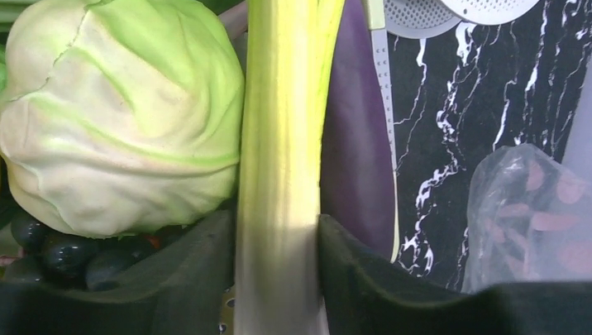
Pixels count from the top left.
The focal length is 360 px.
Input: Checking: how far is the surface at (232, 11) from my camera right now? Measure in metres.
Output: About 0.183 metres
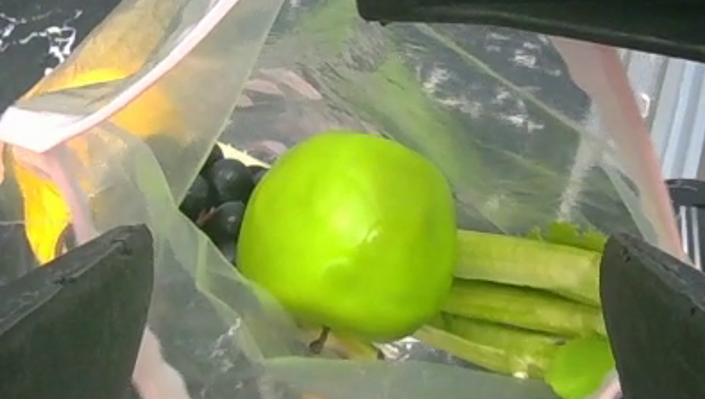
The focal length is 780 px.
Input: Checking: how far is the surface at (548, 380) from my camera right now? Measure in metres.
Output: About 0.215 metres
